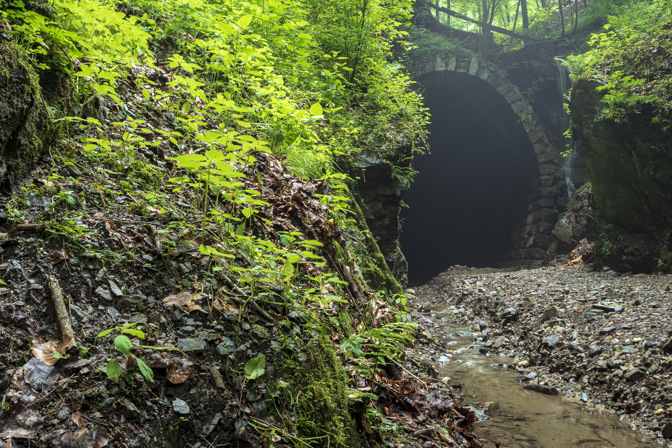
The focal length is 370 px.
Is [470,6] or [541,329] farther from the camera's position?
[470,6]

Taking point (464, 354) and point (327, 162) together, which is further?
point (464, 354)

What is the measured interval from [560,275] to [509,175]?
343 inches

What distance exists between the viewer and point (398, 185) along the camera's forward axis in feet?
23.5

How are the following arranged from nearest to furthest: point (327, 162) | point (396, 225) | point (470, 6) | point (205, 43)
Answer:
point (205, 43) → point (327, 162) → point (396, 225) → point (470, 6)

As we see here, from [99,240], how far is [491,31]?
63.3 feet

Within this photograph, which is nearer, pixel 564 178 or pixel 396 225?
pixel 396 225

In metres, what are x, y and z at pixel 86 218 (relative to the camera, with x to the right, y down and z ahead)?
(-1.27, -0.03, 1.87)

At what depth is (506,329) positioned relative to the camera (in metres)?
6.88

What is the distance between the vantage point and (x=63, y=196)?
186 cm

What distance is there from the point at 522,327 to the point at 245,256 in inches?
243

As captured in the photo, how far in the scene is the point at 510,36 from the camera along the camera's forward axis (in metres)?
16.5

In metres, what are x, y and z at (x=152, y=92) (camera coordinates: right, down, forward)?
(-1.62, -1.16, 3.21)

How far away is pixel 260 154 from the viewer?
137 inches

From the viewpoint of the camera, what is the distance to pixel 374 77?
22.6ft

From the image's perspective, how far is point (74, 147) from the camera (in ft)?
7.27

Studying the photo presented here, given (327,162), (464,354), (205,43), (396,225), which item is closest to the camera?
(205,43)

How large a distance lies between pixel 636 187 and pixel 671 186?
79cm

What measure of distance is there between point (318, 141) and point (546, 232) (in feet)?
44.6

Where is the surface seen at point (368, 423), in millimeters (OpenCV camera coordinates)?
(180, 1108, 2029)

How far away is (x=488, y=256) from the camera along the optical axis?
58.9 ft

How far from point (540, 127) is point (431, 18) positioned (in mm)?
6416

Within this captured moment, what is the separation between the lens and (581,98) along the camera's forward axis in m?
9.33
